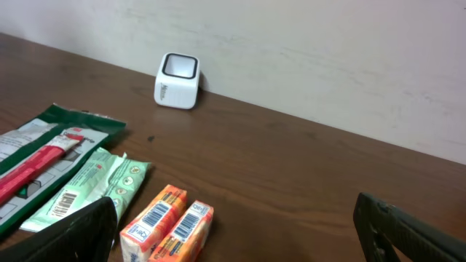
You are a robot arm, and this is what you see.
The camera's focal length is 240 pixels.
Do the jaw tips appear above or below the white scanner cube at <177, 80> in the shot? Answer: below
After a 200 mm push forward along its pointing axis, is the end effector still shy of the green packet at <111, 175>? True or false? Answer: false
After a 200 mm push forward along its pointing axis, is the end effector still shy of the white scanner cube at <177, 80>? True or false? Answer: true
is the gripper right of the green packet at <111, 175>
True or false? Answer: true
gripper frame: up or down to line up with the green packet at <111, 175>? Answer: down
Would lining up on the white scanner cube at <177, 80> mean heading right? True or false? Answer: false
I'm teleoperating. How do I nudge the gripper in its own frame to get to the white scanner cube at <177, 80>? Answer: left by 114 mm / down by 39 mm / forward by 416 mm
